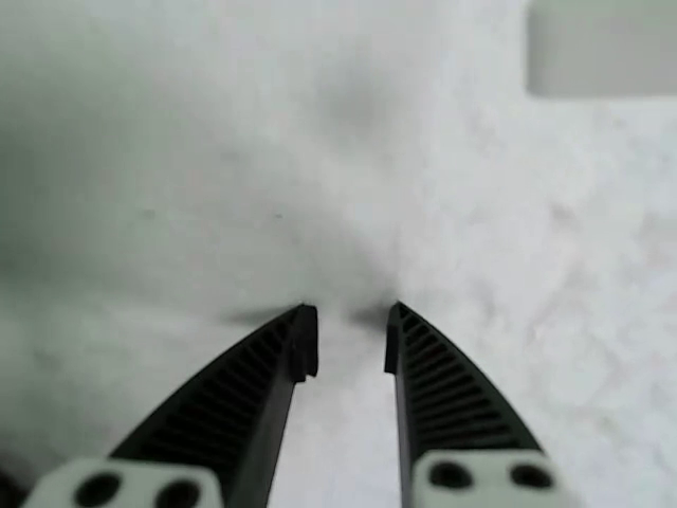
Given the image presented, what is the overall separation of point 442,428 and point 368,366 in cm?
7.6

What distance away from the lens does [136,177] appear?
0.436 feet

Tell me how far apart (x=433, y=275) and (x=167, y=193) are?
0.083 metres

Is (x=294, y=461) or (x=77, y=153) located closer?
(x=77, y=153)

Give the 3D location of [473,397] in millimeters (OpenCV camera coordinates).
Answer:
(27, 28, 95)

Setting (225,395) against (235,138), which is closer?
(225,395)

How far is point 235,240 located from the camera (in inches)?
5.59

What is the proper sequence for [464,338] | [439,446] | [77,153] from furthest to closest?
1. [464,338]
2. [77,153]
3. [439,446]

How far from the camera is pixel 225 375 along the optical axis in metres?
0.103

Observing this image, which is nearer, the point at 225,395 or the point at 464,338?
the point at 225,395

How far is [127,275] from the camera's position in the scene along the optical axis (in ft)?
0.472

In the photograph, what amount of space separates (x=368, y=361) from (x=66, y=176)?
0.107 metres

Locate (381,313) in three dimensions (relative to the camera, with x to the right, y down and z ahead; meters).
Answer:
(0.014, 0.019, 0.155)

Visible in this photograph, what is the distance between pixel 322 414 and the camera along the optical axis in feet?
0.554

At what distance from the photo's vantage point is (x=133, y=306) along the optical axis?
0.485ft

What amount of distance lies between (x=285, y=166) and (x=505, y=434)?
0.286 feet

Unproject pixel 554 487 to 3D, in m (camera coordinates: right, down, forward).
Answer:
(0.033, 0.035, 0.072)

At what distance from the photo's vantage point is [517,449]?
0.267 ft

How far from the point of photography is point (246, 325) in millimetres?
153

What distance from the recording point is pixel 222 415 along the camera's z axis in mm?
92

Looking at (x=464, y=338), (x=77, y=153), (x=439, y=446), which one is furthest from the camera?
(x=464, y=338)

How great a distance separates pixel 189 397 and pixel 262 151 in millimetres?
68
